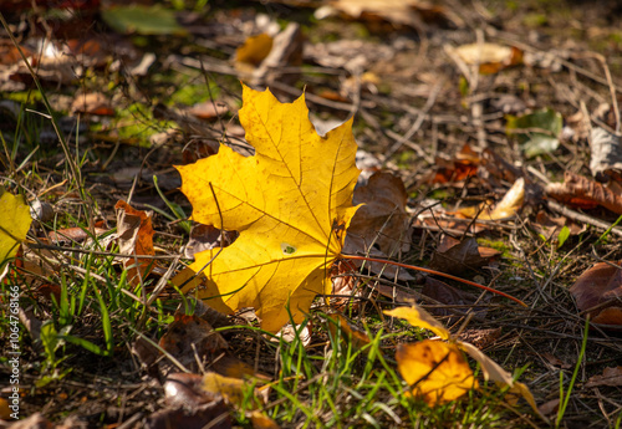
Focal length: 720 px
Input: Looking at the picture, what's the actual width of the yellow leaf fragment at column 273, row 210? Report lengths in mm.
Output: ~132 mm
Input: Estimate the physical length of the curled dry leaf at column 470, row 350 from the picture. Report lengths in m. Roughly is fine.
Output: ~0.09 m
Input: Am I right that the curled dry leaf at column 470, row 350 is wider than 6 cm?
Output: No
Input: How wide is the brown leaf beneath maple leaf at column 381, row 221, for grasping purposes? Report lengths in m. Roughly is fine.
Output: ~0.04 m
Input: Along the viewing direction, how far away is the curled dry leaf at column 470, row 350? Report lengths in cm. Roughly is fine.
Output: ~36 cm
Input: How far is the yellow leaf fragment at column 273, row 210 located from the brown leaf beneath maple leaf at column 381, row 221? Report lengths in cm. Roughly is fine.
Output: ~12 cm
